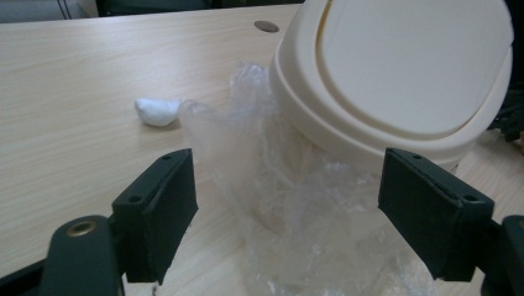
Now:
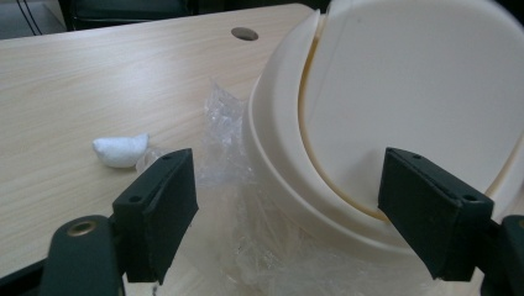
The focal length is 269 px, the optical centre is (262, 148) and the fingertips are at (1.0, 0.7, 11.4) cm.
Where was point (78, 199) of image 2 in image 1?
[121, 147]
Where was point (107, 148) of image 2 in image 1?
[147, 106]
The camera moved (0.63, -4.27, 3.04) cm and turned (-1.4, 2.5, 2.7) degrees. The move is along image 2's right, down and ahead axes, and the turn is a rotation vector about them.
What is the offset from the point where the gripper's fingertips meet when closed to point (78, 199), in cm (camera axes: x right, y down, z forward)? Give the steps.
Match in image 1: (121, 147)
Lens distortion: small
With the camera's turn undone = (121, 147) rotated by (1.4, -2.5, -2.7) degrees = (106, 147)
Parallax in y = 147 - 199 = -52 px
Pixels from centre = 147 - 148 = -1 px
Depth = (focal length · move down - pixels from centre · move ahead) / parallax = (269 · (-4.27) - (-1) · 3.04) / (-52) = (-1148.63 - (-3.04)) / (-52) = -1145.59 / (-52) = 22.0 cm
Right of the camera ≈ -15.2 cm
Down from the camera ≈ 4.2 cm
Offset = (right, down, depth) - fingertips = (-15.2, 4.2, 22.0) - (1.0, 0.7, 11.4) = (-16.2, 3.5, 10.6) cm
If I closed now, would that point be between the fingertips? no
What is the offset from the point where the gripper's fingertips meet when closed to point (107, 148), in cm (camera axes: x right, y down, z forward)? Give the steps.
Match in image 1: (147, 106)
Lens distortion: small
With the camera's turn undone = (147, 106) rotated by (1.4, -2.5, -2.7) degrees = (130, 104)
Parallax in y = 104 - 148 = -44 px
Pixels from centre = 104 - 148 = -44 px
Depth = (focal length · move down - pixels from centre · move ahead) / parallax = (269 · (-4.27) - (-44) · 3.04) / (-44) = (-1148.63 - (-133.76)) / (-44) = -1014.87 / (-44) = 23.1 cm
Right of the camera = (x - centre x) · depth / focal length = (107 - 262) · 23.1 / 269 = -13.3 cm
Down from the camera = (y - centre y) · depth / focal length = (148 - 148) · 23.1 / 269 = 0.0 cm
Offset = (right, down, depth) - fingertips = (-13.3, 0.0, 23.1) - (1.0, 0.7, 11.4) = (-14.3, -0.7, 11.7) cm
If I closed now, would that point be between the fingertips? no
